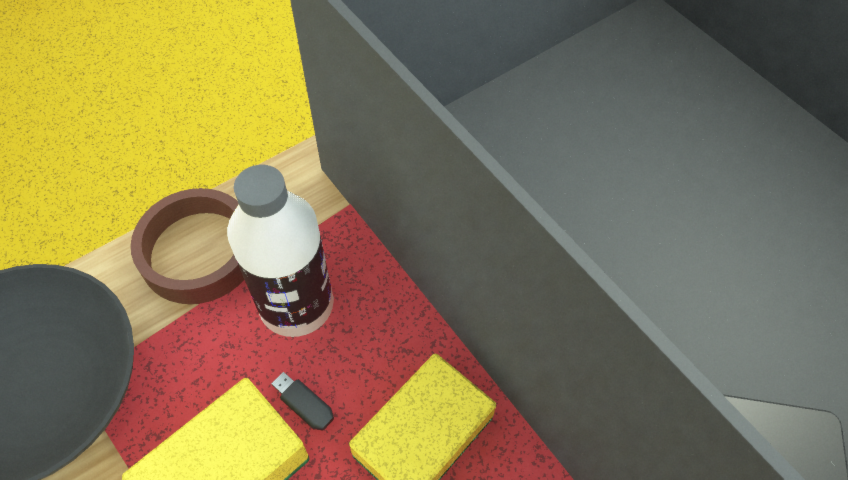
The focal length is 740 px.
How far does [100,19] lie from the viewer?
63.92 inches

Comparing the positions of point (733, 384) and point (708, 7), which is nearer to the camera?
point (733, 384)

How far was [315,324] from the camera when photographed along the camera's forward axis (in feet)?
1.811

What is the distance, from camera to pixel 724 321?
1.850 feet

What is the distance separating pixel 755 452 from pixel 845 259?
0.367 meters

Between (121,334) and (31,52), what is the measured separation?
1297 mm

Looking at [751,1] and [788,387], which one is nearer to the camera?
[788,387]

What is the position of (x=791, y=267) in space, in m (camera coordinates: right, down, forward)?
(0.293, 0.022, 0.589)

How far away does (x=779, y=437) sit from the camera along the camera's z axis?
0.509 m

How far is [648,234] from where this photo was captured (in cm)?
60.4

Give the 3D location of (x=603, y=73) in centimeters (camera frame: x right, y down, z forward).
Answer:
(16.9, -15.7, 69.8)

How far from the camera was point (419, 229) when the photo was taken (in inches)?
19.83

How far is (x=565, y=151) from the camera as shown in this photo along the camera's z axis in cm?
64.9

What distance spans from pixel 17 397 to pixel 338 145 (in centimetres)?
29.2

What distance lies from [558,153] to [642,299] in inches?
5.97

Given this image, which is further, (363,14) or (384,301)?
(384,301)

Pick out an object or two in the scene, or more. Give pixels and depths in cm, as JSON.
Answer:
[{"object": "plug", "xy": [304, 402], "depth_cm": 52.0}]

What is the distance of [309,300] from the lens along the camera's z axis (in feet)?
1.702
